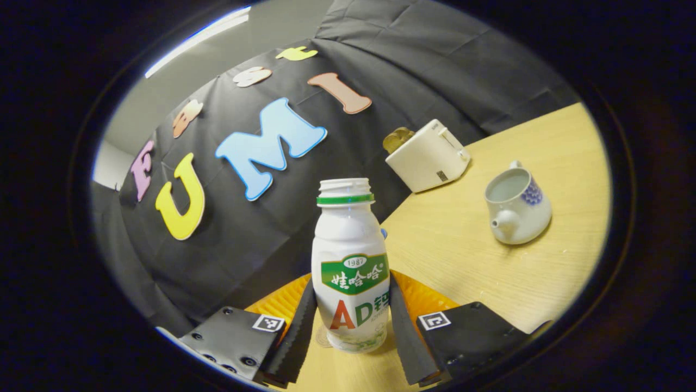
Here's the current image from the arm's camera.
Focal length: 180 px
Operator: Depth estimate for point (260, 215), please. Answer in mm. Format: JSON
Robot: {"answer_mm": 569}
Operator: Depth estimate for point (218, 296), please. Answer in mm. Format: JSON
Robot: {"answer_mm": 502}
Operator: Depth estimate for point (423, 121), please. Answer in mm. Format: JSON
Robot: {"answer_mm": 684}
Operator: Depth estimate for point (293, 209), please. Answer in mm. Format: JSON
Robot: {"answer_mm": 587}
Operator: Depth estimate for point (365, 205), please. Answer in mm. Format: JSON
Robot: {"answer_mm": 114}
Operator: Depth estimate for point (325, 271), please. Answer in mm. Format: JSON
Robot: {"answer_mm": 106}
